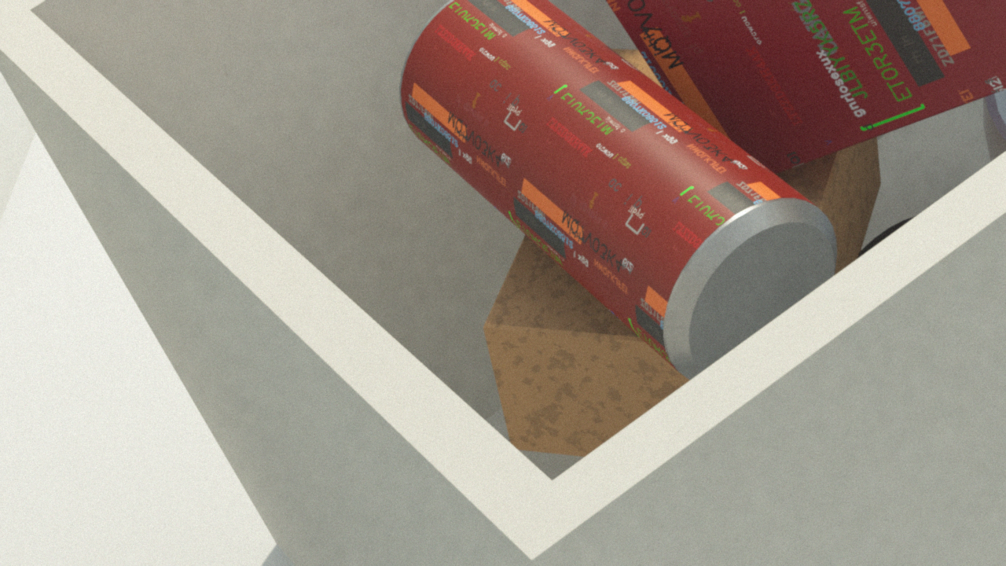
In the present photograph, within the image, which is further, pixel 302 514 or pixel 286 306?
pixel 302 514

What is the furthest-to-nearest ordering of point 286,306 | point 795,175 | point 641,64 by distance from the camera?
point 641,64, point 795,175, point 286,306

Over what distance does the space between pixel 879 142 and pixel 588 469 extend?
42.0 centimetres

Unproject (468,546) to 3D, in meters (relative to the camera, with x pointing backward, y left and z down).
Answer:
(-0.477, 0.007, 0.053)

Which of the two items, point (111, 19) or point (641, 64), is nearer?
point (111, 19)

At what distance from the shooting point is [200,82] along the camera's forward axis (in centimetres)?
68.6

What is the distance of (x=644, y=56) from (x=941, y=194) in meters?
0.197

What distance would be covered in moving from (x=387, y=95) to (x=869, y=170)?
14.7cm

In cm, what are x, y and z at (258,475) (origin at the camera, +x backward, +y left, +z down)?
(-71.6, 7.4, 5.8)

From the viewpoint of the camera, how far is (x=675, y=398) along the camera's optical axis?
44.7 cm

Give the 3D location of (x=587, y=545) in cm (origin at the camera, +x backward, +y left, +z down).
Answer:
(-43.4, -1.5, 4.8)

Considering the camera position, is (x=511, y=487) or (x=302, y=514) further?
(x=302, y=514)

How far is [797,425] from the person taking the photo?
0.450 meters

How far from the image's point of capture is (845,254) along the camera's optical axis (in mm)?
680

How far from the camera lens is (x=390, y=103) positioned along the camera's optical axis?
28.47 inches

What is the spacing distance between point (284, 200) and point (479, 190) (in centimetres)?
9.6

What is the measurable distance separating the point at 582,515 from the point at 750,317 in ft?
0.530

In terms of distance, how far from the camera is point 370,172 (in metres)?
0.730

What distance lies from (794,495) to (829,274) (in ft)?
0.471

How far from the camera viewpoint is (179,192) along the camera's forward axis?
0.557 m

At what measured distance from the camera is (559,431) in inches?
25.70

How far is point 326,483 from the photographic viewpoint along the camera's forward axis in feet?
1.963

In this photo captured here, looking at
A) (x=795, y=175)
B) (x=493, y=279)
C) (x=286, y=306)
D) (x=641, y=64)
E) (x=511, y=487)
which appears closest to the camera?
(x=511, y=487)
